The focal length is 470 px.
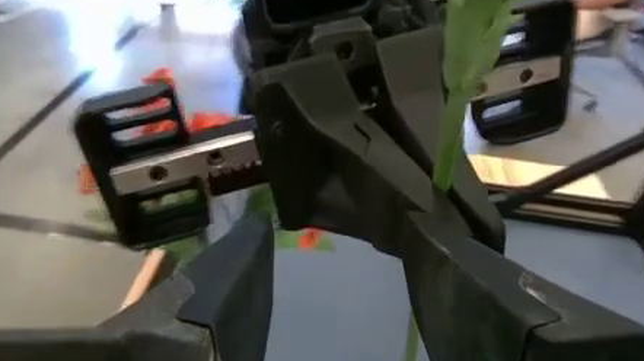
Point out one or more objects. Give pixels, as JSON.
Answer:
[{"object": "stem", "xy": [449, 105]}]

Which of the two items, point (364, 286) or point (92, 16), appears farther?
point (92, 16)

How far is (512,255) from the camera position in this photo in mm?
787

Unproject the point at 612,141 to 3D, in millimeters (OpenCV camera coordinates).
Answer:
(1739, -235, 2908)

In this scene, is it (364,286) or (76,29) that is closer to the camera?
(364,286)

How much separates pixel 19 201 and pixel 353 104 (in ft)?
7.294

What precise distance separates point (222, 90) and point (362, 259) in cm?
234.1

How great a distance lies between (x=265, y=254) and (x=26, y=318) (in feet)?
5.842

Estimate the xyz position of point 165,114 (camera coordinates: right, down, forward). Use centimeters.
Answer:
(-5.5, -2.3, 16.3)

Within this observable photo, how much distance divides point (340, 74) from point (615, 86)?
13.466 ft

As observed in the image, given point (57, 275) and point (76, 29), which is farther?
point (76, 29)

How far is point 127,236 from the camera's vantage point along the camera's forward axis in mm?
164

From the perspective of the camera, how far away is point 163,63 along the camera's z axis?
123.55 inches

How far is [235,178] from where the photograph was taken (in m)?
0.177

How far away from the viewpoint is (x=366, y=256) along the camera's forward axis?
751 millimetres

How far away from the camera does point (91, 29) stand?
3465 mm

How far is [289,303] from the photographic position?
0.667 metres

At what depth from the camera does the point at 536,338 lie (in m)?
0.059
